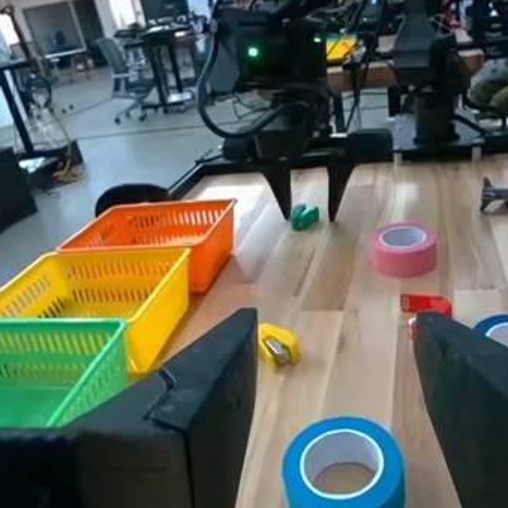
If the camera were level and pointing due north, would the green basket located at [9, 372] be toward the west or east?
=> west
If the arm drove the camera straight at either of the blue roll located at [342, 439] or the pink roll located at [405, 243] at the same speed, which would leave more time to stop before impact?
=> the pink roll
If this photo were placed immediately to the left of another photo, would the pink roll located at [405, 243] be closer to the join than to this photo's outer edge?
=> yes
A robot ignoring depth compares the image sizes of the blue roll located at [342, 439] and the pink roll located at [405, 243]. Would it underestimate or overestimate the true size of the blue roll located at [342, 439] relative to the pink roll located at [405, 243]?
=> overestimate
